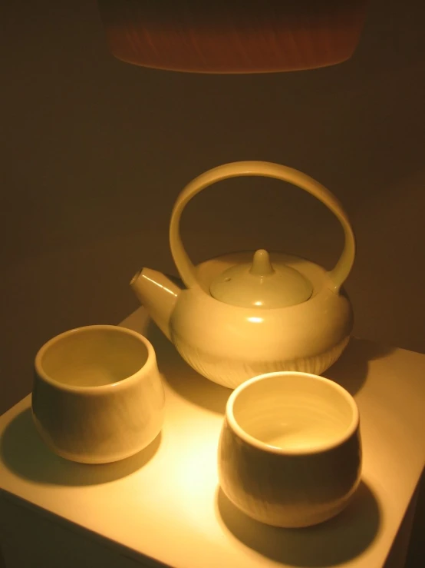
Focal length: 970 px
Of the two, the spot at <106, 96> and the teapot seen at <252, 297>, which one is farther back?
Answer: spot at <106, 96>
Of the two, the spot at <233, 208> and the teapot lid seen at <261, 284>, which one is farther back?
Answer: spot at <233, 208>
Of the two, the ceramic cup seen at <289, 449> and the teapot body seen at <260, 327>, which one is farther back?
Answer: teapot body
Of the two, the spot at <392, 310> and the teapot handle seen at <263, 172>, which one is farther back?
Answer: spot at <392, 310>
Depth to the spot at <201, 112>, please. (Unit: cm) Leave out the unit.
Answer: 104
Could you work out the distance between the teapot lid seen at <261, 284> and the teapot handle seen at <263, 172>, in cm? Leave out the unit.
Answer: 9
